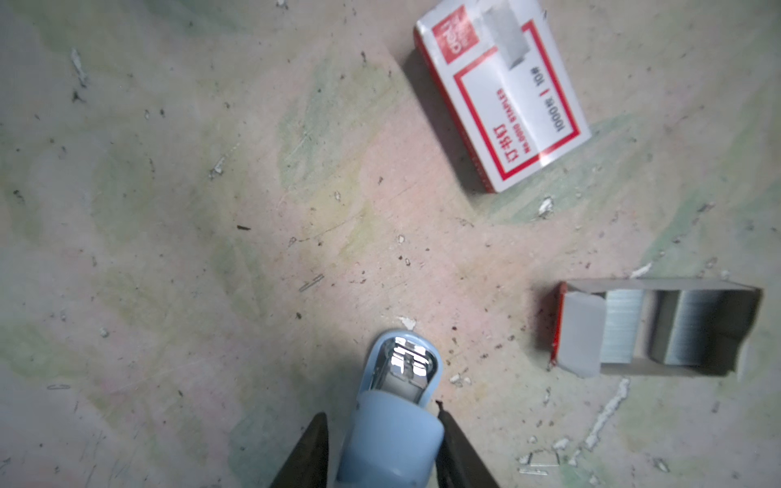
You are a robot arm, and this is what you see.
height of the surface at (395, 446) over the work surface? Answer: 43 millimetres
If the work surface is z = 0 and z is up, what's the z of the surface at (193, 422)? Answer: 0 millimetres
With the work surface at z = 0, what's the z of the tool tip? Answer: 22 millimetres
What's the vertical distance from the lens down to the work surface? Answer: 102 millimetres
